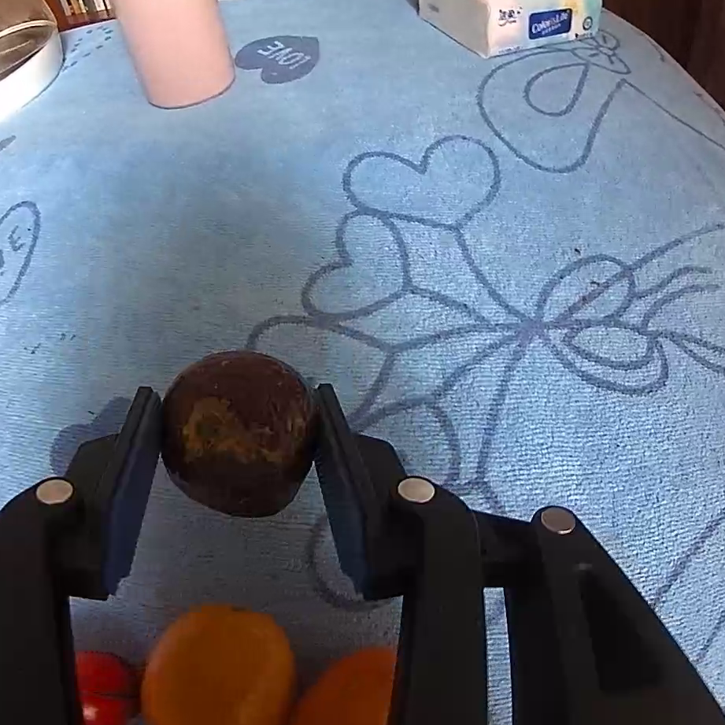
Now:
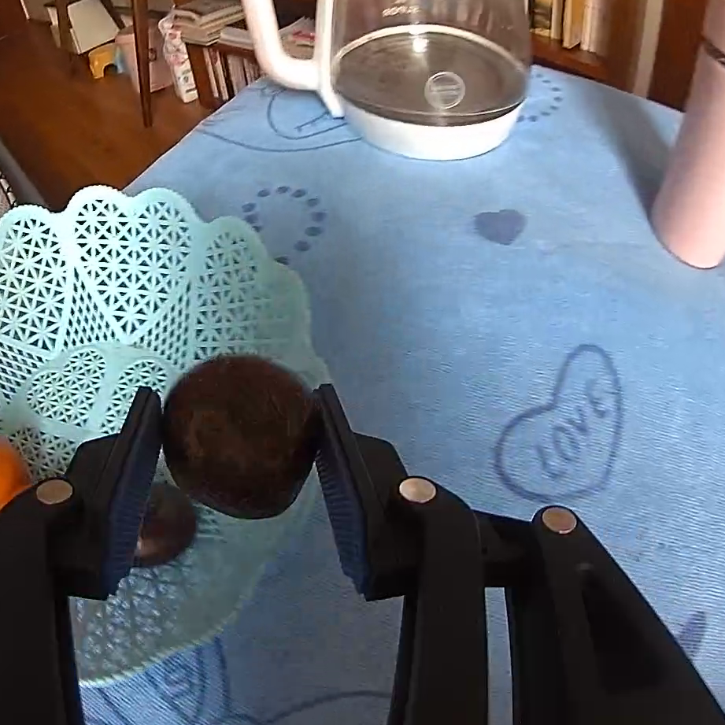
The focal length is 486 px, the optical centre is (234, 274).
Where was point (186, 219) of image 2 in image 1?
out of view
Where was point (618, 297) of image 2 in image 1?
[70, 160]
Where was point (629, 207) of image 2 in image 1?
[130, 90]
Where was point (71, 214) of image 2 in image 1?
out of view
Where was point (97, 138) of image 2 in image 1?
out of view
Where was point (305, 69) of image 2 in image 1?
out of view
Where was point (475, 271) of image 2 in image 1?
out of view
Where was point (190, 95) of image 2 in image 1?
out of view
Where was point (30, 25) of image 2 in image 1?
out of view
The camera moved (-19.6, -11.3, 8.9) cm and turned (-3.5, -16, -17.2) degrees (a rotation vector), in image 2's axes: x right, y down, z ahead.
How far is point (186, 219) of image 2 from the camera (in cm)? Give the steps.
Match in image 1: out of view, so can't triangulate
Depth by eye: about 22.0 cm
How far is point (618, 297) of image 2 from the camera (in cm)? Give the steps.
Match in image 1: (70, 160)
Lens distortion: too large to triangulate
Depth by eye: about 19.6 cm
